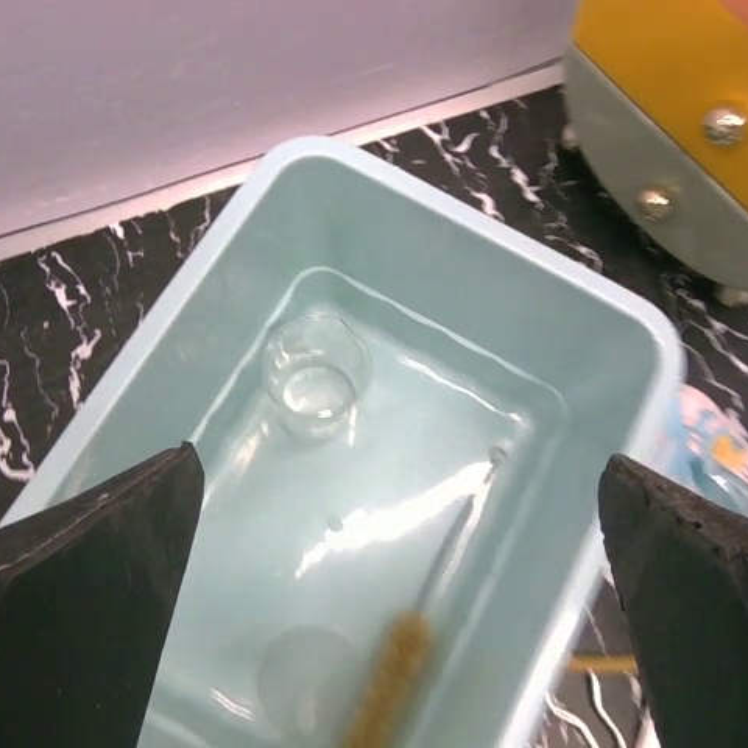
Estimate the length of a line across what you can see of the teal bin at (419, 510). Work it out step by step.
Physical size ≈ 21.2 cm
Edge pixels: (111, 366), (579, 624)
Size in pixels = √((579 - 111)² + (624 - 366)²) = 534 px
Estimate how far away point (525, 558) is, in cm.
33.6
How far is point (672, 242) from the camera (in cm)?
44.6
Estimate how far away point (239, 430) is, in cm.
40.8
